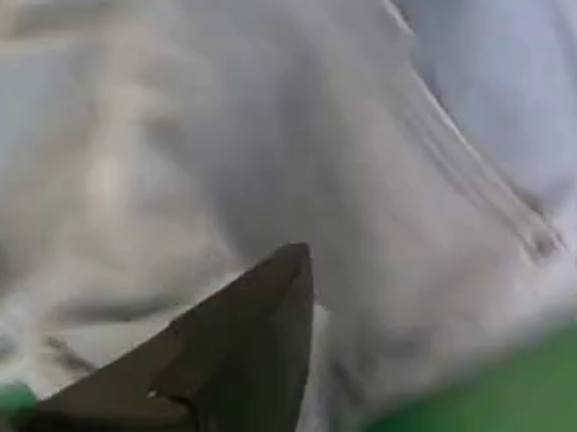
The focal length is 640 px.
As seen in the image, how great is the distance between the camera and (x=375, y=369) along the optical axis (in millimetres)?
286

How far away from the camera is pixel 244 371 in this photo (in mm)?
72

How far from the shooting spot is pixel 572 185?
0.278 metres

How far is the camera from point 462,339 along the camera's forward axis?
0.282 meters

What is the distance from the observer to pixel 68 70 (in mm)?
290

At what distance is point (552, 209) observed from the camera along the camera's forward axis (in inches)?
10.96

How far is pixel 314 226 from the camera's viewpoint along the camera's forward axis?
0.288 m

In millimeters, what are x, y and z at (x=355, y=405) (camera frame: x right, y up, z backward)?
(31, -84, -289)

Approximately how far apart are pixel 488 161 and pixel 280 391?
225mm

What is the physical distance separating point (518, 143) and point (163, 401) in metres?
0.257

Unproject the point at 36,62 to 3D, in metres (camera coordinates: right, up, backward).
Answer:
(-0.109, 0.068, -0.292)

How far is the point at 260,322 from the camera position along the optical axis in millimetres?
76

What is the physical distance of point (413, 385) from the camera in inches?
11.42

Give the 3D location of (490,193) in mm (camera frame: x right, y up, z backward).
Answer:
(93, 10, -283)
